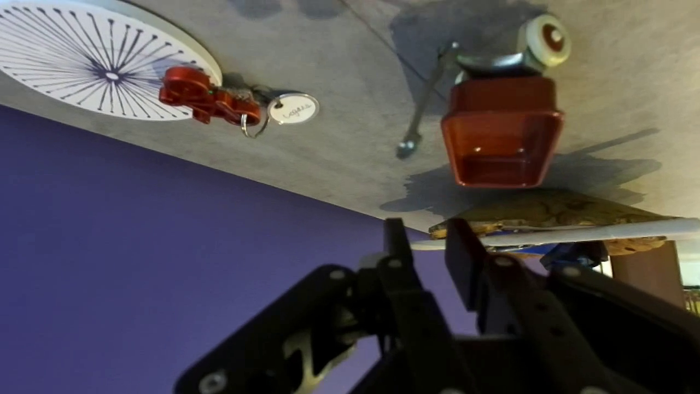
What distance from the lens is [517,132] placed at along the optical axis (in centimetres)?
22.1

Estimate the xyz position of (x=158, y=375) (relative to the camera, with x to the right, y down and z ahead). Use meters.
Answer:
(-0.159, 0.144, 0.330)

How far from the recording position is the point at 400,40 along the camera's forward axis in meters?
0.182

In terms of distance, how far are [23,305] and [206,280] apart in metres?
0.131

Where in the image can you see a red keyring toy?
(213,102)

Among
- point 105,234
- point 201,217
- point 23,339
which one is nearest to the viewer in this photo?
point 23,339

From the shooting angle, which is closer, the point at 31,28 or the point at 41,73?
the point at 31,28

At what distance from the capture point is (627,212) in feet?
1.145

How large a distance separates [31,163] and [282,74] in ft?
0.622

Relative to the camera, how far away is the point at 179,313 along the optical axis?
34.4 cm

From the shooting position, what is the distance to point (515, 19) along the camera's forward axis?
0.548ft

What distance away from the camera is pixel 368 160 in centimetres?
34.0

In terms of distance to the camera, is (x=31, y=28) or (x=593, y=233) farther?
(x=593, y=233)

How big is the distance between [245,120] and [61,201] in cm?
15.9

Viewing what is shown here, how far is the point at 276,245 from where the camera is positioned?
0.426m

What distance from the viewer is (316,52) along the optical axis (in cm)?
19.2

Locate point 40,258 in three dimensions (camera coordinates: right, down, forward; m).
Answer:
(-0.211, 0.039, 0.271)

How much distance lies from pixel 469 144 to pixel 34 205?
28.6cm
